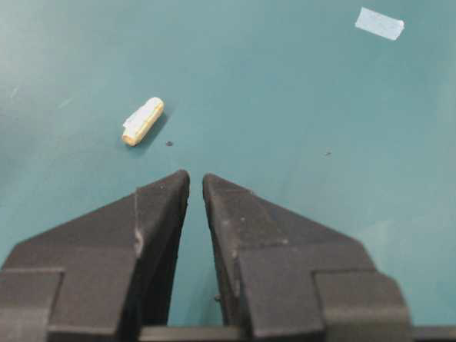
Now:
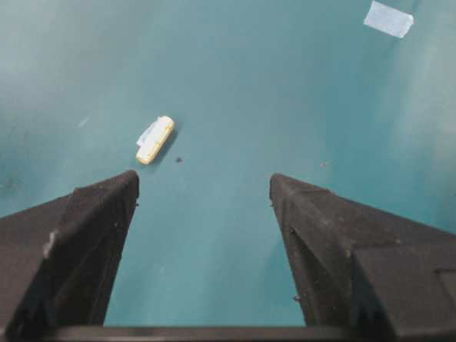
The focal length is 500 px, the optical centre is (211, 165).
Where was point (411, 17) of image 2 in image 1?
[401, 22]
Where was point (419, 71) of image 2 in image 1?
[416, 68]
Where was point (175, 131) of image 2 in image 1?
[165, 114]
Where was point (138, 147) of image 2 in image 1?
[125, 128]
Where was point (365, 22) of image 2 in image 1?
[356, 25]
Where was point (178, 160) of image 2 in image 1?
[169, 143]
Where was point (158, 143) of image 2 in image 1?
[146, 122]
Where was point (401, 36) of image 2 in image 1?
[394, 39]
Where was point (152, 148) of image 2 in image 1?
[140, 127]
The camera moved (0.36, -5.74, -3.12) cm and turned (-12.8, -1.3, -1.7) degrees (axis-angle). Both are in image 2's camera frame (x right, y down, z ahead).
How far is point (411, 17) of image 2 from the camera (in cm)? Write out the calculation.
In image 1: (401, 22)
Lens distortion: small
Corrected for the turn = (401, 22) rotated by (12.8, 1.3, 1.7) degrees = (440, -105)
Shift in y = -105 - 17 = -122 px
Pixels from centre = -105 - 165 = -270 px
Depth = (focal length × move down - pixels from centre × move ahead) / shift = (500 × (-5.74) - (-270) × (-3.12)) / (-122) = (-2870 - 842.4) / (-122) = -3712.4 / (-122) = 30.4 cm
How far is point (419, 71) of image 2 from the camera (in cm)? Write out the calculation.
In image 1: (416, 68)
Lens distortion: small
Corrected for the turn = (416, 68) rotated by (12.8, 1.3, 1.7) degrees = (449, -50)
Shift in y = -50 - 71 = -121 px
Pixels from centre = -50 - 165 = -215 px
Depth = (focal length × move down - pixels from centre × move ahead) / shift = (500 × (-5.74) - (-215) × (-3.12)) / (-121) = (-2870 - 670.8) / (-121) = -3540.8 / (-121) = 29.3 cm
